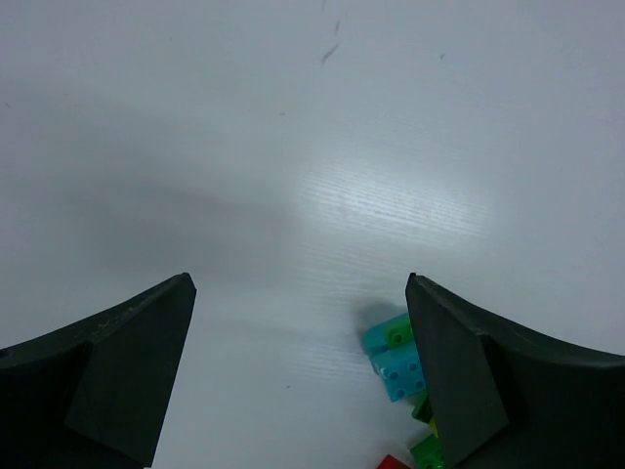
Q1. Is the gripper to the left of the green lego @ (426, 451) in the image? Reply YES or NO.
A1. YES

